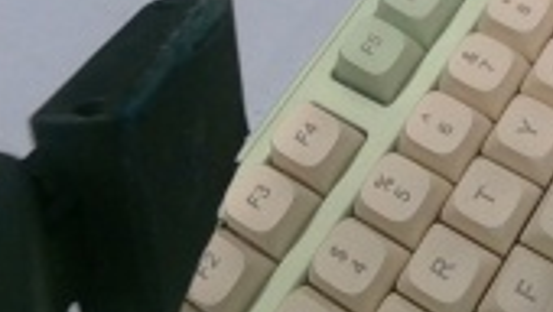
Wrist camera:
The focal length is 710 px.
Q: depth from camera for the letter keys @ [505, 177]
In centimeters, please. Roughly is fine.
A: approximately 16 cm
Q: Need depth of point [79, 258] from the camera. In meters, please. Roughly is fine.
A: approximately 0.08 m
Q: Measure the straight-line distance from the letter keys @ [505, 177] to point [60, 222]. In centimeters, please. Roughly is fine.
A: approximately 11 cm
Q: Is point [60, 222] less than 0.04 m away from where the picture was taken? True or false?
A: false
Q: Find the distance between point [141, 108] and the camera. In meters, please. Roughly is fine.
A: approximately 0.08 m
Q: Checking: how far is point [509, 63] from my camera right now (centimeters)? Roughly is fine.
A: approximately 16 cm
